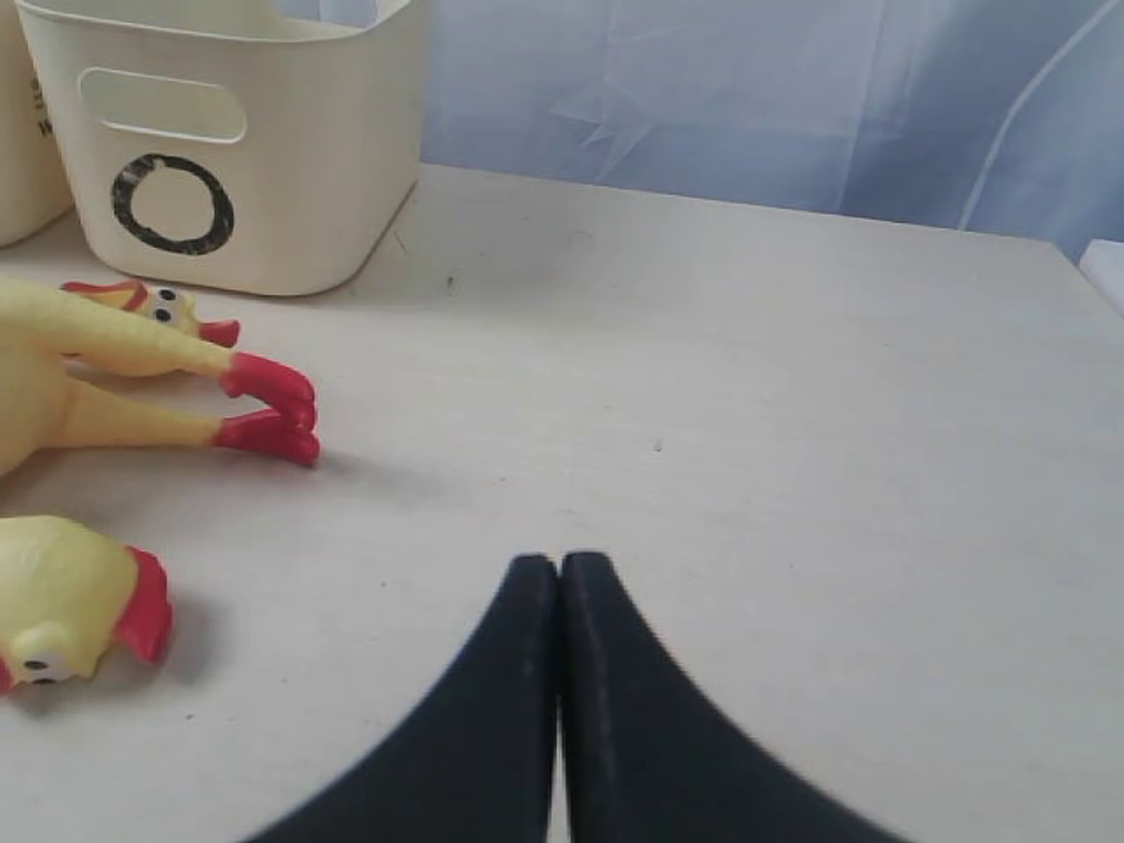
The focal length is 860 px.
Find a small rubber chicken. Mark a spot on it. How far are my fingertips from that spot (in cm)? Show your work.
Where the fingertips would meet: pixel (555, 615), depth ≈ 12.0 cm
Small rubber chicken: pixel (79, 592), depth ≈ 27.7 cm
Forward = object depth − fingertip depth = 27.7 − 12.0 = 15.7 cm
Right of the fingertips ≈ -15.1 cm
Down from the fingertips ≈ 3.4 cm
Total distance = √(forward² + right² + down²) = √(15.7² + (-15.1)² + 3.4²) = 22.0 cm
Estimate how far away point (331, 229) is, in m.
0.471
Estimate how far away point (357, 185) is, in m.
0.474
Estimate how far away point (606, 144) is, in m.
0.781
